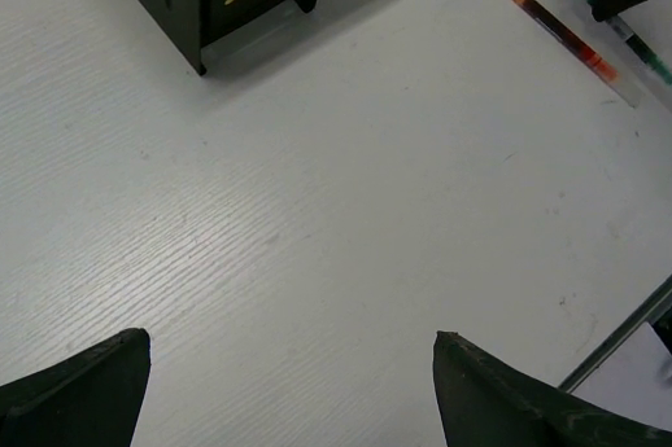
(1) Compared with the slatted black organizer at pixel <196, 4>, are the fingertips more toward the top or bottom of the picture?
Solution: Bottom.
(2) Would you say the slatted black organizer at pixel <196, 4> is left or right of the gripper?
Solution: Left.
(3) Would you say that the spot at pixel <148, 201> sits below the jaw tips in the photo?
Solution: No.
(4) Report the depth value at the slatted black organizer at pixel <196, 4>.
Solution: 11.6 inches.
